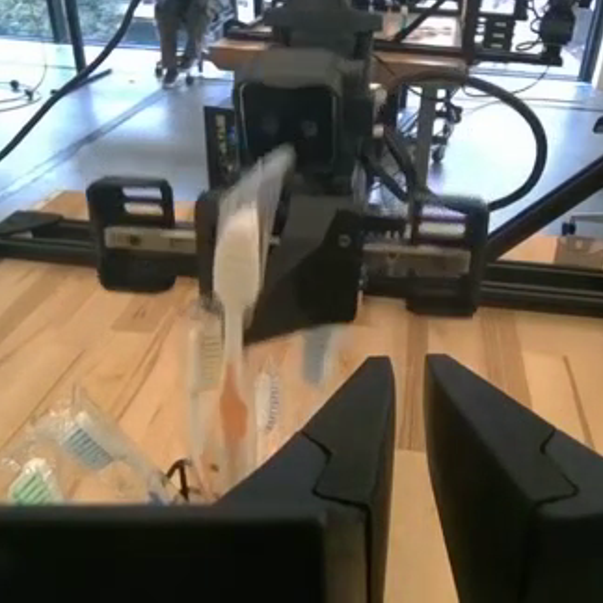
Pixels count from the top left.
Input: The wrapped toothbrush seen at (66,455) — how much sideways and how much up or down to line up?
Output: Left: 12.3 cm, down: 8.9 cm
Input: In the direction the gripper is pointing, how far off is the wrapped toothbrush seen at (66,455)?
Output: ~9.6 cm
